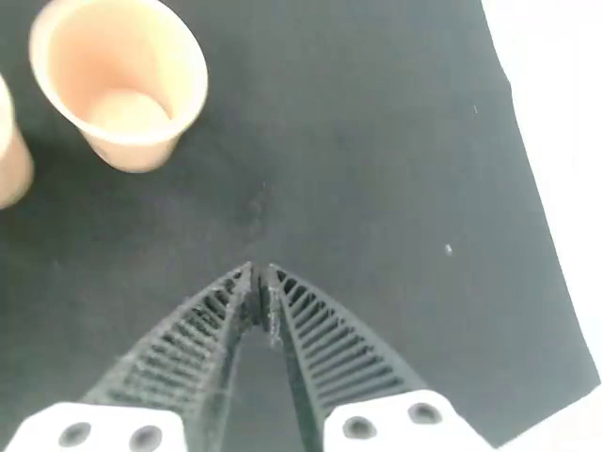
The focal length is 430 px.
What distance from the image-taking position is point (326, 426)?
0.077 m

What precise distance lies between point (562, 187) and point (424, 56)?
180mm

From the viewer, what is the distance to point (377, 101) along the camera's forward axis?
34.8 centimetres

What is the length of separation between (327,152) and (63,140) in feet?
0.590

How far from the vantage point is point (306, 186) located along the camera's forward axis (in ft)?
1.045

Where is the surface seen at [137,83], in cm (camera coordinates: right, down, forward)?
(-9.8, -8.6, 26.8)

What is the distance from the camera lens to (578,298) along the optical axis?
0.391 metres

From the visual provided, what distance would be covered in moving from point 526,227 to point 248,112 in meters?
0.263

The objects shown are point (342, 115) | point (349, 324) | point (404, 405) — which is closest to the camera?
point (404, 405)

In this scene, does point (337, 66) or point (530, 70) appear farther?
point (530, 70)

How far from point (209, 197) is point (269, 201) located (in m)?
0.043

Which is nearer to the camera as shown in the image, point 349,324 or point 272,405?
point 349,324

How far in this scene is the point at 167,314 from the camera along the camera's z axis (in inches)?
10.84

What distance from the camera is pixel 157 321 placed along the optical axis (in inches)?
10.73

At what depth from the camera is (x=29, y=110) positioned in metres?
0.264

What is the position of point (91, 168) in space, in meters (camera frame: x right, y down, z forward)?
(-0.129, -0.033, 0.271)

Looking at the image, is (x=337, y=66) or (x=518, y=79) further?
(x=518, y=79)

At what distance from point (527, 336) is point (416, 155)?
0.596ft

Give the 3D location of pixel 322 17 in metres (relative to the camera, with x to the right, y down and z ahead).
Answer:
(0.021, -0.161, 0.340)

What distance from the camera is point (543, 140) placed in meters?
0.400

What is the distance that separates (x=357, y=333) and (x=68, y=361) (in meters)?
0.220

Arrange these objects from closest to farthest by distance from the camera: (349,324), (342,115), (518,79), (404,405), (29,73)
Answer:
(404,405)
(349,324)
(29,73)
(342,115)
(518,79)

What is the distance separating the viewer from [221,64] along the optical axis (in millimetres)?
309
